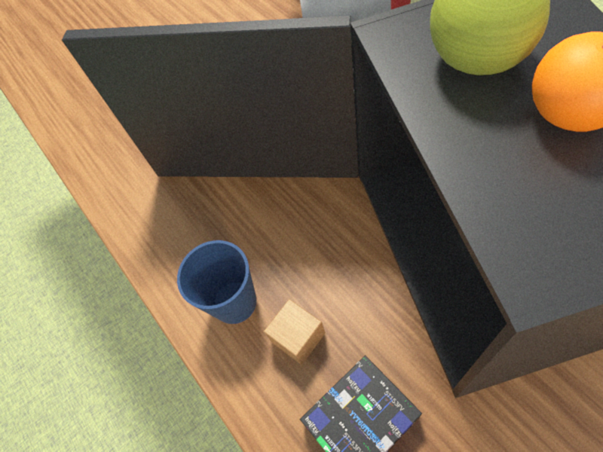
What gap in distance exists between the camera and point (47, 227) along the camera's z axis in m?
1.438

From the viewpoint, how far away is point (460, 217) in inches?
11.80

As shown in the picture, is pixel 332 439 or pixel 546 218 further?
pixel 332 439

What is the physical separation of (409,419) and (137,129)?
0.428 m

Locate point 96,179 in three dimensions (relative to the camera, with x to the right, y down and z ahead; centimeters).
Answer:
(-28.5, -6.4, 65.7)

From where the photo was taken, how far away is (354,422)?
17.14 inches

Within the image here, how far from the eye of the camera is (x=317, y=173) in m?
0.597

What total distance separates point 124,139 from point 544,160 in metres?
0.566

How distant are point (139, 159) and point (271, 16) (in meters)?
0.326

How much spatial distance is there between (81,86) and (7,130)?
3.759 ft

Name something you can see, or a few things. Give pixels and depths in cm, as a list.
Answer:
- cup (218, 282): 53.7 cm
- box (361, 412): 43.9 cm
- block (295, 331): 47.2 cm

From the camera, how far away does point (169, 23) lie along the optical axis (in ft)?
2.623

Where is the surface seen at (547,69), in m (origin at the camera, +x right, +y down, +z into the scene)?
(0.153, -0.097, 0.293)

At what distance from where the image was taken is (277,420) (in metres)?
0.474

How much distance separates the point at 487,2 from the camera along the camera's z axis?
11.65 inches

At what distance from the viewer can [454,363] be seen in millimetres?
470

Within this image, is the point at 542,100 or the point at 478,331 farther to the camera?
the point at 478,331

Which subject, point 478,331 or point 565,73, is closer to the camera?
point 565,73
